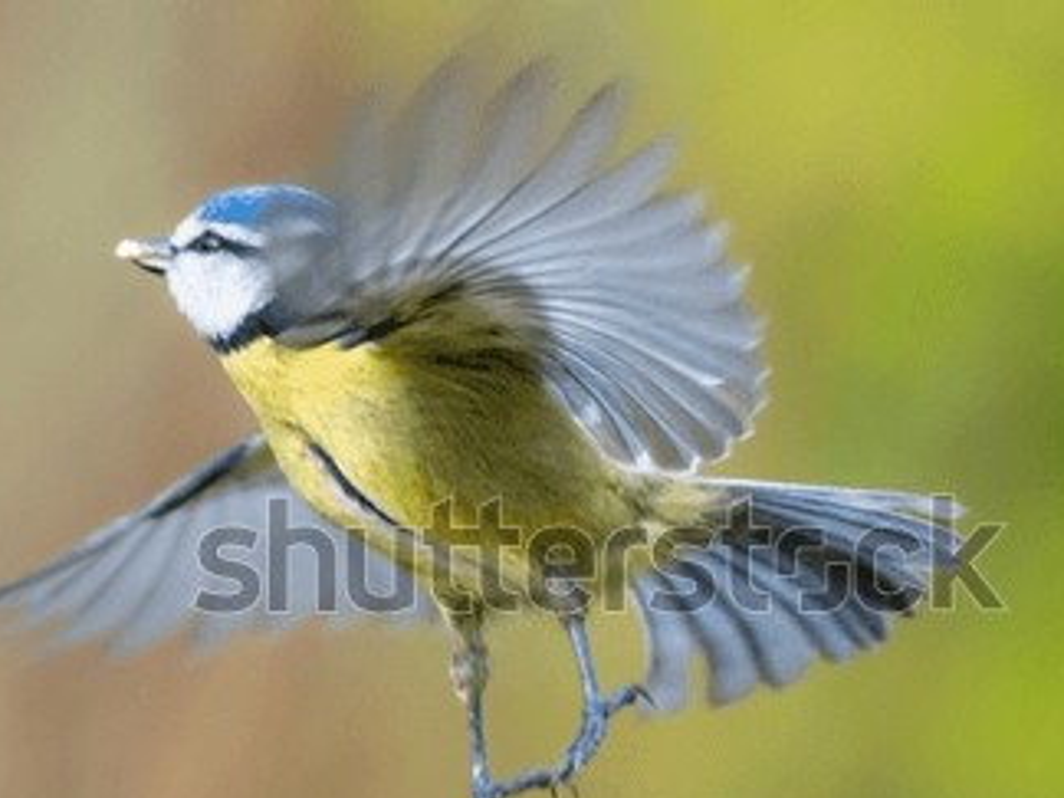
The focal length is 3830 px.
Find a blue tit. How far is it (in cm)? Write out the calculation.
Position in the image: (487, 428)
Opposite edges: (123, 251), (940, 517)
Size in pixels = sqrt((940 - 123)**2 + (517 - 251)**2) = 859 px
True size ~ 10.7 cm
Depth = focal length * true size / size in pixels = 3830 * 10.7 / 859 = 47.7 cm
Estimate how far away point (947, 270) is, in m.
0.540
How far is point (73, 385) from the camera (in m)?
0.533
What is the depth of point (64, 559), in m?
0.508
